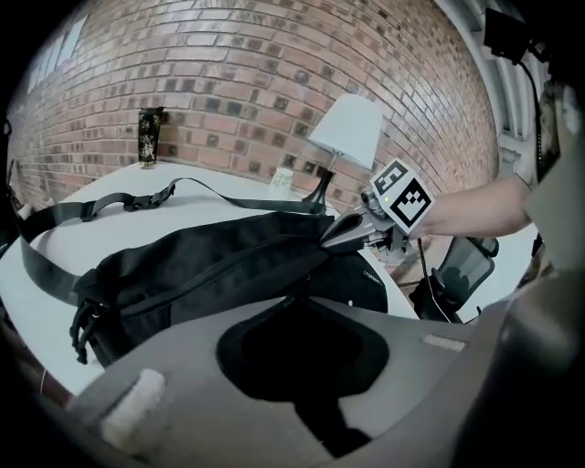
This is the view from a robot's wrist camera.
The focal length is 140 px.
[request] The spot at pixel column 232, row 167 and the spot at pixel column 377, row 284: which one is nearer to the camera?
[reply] It looks like the spot at pixel column 377, row 284 is nearer.
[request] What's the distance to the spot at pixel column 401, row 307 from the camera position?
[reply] Maybe 8.3 in.
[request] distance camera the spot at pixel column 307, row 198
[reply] Looks like 18.7 in.
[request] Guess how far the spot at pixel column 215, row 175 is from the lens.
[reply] The spot at pixel column 215, row 175 sits about 16.2 in away.
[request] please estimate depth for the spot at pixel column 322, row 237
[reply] That's 9.9 in.
